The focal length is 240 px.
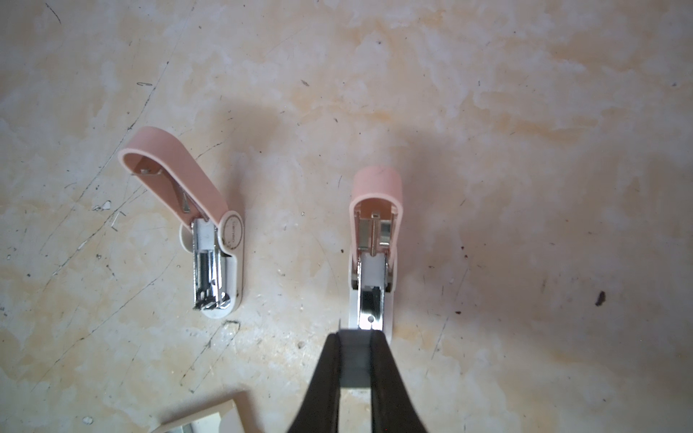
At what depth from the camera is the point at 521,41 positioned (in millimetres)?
159

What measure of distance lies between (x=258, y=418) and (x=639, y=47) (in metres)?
0.332

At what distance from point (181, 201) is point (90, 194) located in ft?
0.346

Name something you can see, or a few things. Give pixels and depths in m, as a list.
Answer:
- staples [356,365]: 0.076 m
- open pink stapler [374,188]: 0.093 m

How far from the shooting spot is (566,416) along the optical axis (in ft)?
0.470

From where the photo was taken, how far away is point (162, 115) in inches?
7.12

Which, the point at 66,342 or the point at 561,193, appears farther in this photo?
the point at 66,342

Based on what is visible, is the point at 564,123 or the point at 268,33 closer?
the point at 564,123

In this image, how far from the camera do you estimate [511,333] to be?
0.149 m

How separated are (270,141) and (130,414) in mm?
203

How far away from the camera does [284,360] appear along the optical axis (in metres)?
0.161

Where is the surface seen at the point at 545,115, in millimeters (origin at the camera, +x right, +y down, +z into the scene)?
(124, -58, 155)

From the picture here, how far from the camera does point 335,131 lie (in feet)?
0.549

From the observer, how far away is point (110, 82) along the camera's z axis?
0.187 m

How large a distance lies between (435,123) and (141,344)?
249 mm

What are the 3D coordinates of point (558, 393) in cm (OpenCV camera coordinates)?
(12.4, 10.2, 14.4)

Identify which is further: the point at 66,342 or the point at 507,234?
the point at 66,342

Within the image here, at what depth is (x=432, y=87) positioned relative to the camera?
16.3cm
